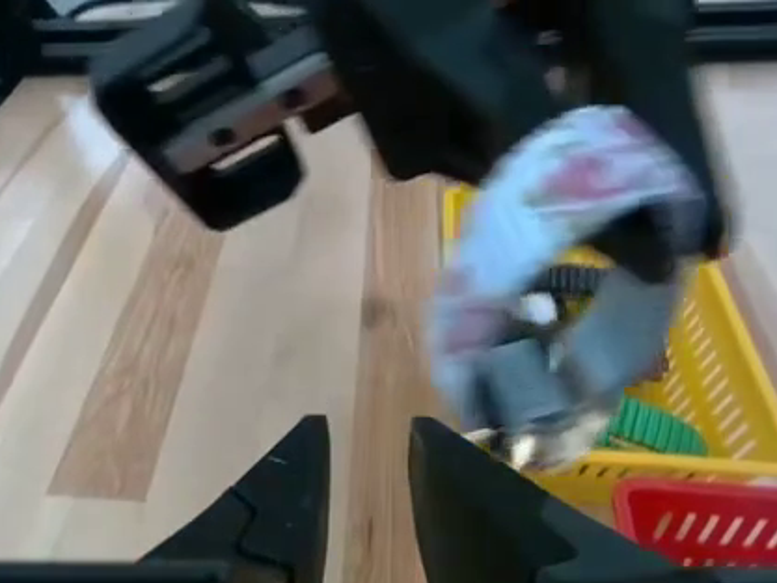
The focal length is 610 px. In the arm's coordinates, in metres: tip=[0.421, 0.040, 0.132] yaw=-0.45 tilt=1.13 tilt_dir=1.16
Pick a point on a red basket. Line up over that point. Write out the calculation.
Red basket: pixel (710, 524)
Spot straight below the gripper: below the image
Gap right in the image ≈ 0.113 m
Gap up in the image ≈ 0.030 m
Image right, in the arm's axes = (cos(yaw), sin(yaw)) = (cos(-0.45), sin(-0.45)) = (0.900, -0.435)
Image up, in the arm's axes = (-sin(yaw), cos(yaw)) = (0.435, 0.900)
Move = gap right × image right + gap up × image up = 0.113 × (0.900, -0.435) + 0.030 × (0.435, 0.900) = (0.115, -0.022) m
Target = tip + move = (0.421, 0.040) + (0.115, -0.022) = (0.536, 0.018) m
Distance to move = √(0.115² + (-0.022)²) = 0.117 m
Lined up before the move (within 0.02 m)? 0.117 ≥ 0.02, so no
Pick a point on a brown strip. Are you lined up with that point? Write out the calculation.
Brown strip: pixel (110, 459)
Spot straight below the gripper: below the image
Gap right in the image ≈ -0.113 m
Gap up in the image ≈ 0.089 m
Image right, in the arm's axes = (cos(yaw), sin(yaw)) = (cos(-0.45), sin(-0.45)) = (0.900, -0.435)
Image up, in the arm's axes = (-sin(yaw), cos(yaw)) = (0.435, 0.900)
Move = gap right × image right + gap up × image up = -0.113 × (0.900, -0.435) + 0.089 × (0.435, 0.900) = (-0.063, 0.129) m
Target = tip + move = (0.421, 0.040) + (-0.063, 0.129) = (0.358, 0.169) m
Distance to move = √((-0.063)² + 0.129²) = 0.144 m
Lined up (within 0.02 m)? 0.144 ≥ 0.02, so no
